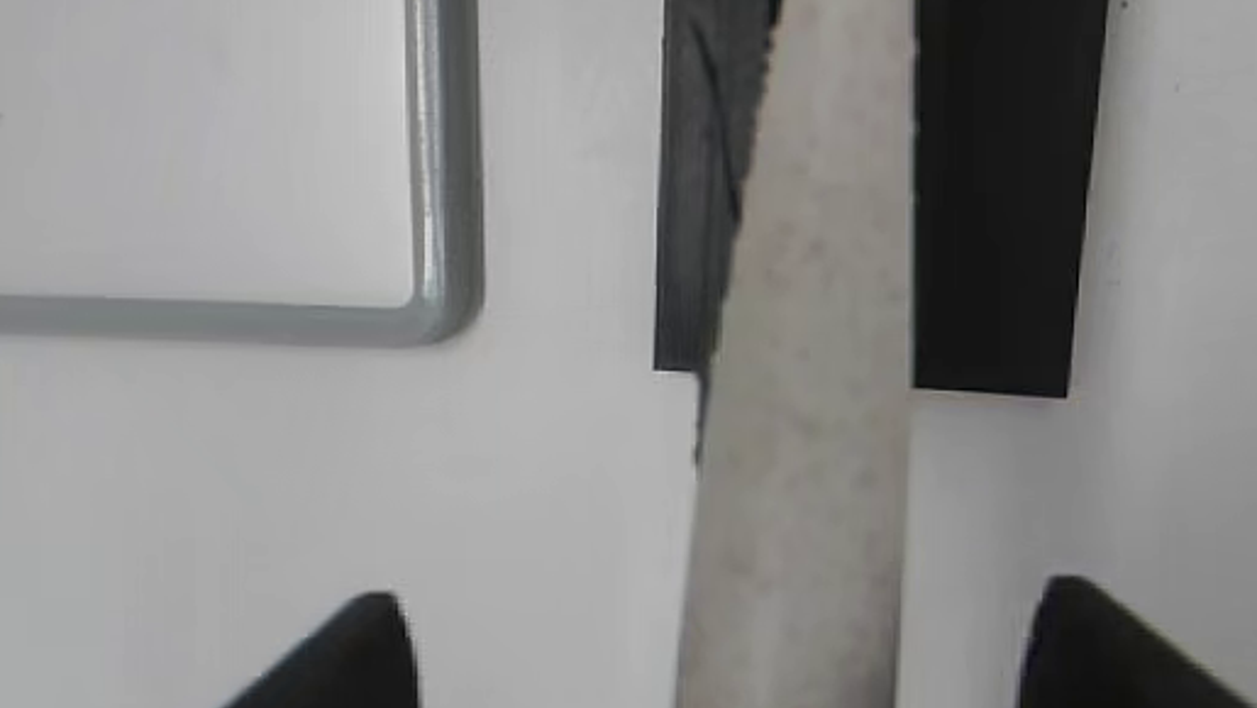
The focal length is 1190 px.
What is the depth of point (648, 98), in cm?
22.3
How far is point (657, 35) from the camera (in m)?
0.22
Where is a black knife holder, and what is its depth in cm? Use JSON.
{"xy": [1011, 140], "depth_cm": 21.1}
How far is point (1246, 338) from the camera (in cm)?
21.5
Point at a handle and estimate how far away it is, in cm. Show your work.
Position in the image: (804, 384)
Opposite edges: (700, 476), (907, 493)
Apparent size = √((907 - 700)² + (493 - 476)²) = 208 px
Physical size ≈ 1.6 cm
Distance from the camera = focal length · physical size / apparent size = 1190 · 1.6 / 208 = 9.2 cm
